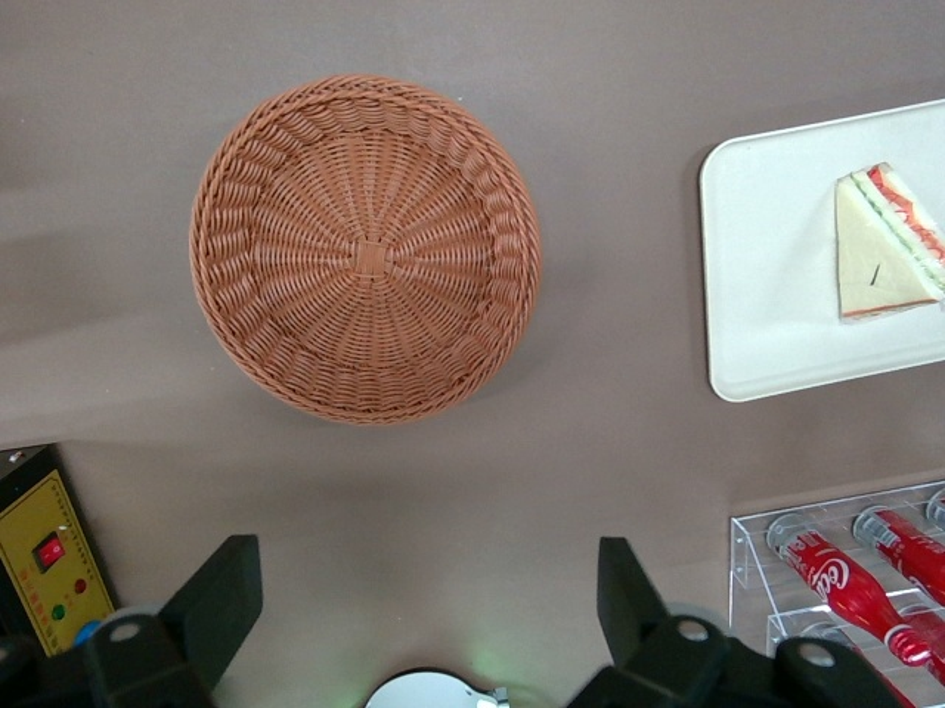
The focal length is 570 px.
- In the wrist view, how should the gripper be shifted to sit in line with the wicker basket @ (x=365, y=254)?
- That's 8.6 cm to the left and 8.9 cm up.
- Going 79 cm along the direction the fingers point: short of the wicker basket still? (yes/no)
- no
